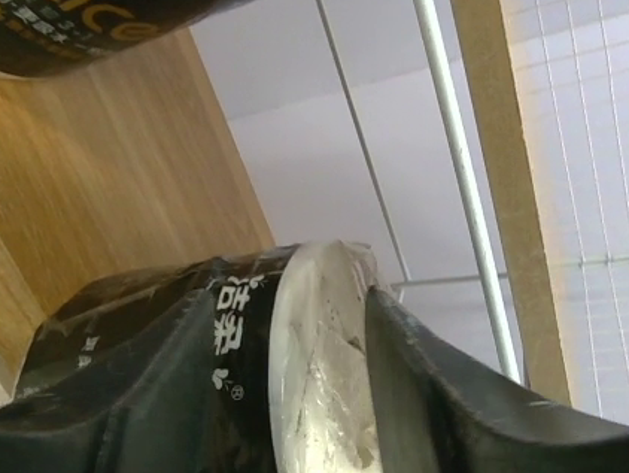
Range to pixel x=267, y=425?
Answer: 13.8 centimeters
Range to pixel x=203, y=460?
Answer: 14.4 centimeters
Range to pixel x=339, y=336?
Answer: 16.5 centimeters
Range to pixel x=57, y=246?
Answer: 21.2 centimeters
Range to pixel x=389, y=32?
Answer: 48.3 centimeters
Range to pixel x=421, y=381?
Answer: 9.0 centimeters
